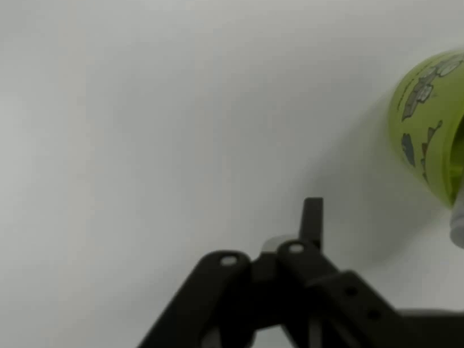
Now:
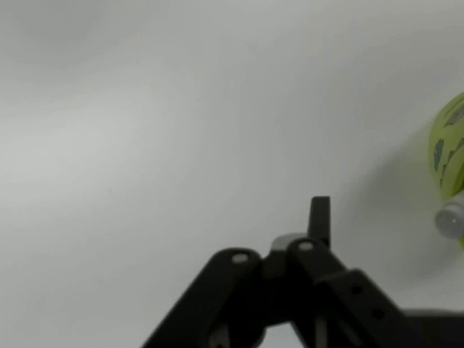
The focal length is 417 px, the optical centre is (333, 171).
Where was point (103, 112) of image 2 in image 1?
out of view
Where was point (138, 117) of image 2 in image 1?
[28, 101]
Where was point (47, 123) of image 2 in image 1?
out of view
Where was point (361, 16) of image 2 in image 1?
out of view
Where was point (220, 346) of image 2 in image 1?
on the gripper
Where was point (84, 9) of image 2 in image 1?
out of view
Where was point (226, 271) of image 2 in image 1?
on the gripper
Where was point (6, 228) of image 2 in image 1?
out of view
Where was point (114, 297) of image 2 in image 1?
out of view
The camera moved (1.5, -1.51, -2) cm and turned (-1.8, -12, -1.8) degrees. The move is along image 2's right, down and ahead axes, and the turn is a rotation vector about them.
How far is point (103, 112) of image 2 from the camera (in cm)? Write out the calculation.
Match in image 1: out of view, so can't triangulate
Estimated depth ≈ 29.0 cm
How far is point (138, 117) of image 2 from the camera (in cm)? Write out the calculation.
Match in image 1: (28, 101)
Lens distortion: small
Corrected for the turn = (28, 101) rotated by (1.8, 12, 1.8) degrees = (147, 89)
Disparity in y = 89 - 117 = -28 px
Pixels from centre = 89 - 171 = -82 px
Depth = (focal length · move down - pixels from centre · move ahead) / disparity = (417 · (-1.51) - (-82) · (-2)) / (-28) = (-629.67 - 164) / (-28) = -793.67 / (-28) = 28.3 cm
